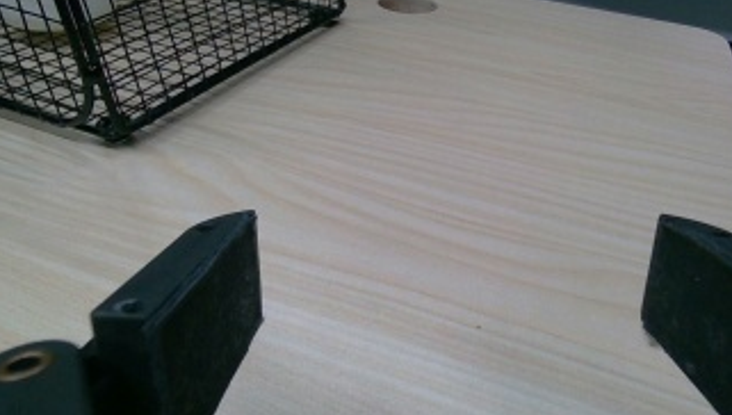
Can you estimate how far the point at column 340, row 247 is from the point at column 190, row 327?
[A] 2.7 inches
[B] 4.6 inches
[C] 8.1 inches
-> B
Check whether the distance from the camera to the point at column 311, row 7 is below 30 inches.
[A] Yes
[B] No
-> A
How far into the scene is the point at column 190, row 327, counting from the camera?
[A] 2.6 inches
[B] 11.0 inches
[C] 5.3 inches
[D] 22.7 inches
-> A
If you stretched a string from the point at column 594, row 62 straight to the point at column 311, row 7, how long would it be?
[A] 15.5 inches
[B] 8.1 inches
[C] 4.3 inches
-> B
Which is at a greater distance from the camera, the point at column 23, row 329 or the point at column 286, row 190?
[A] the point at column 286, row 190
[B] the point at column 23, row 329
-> A
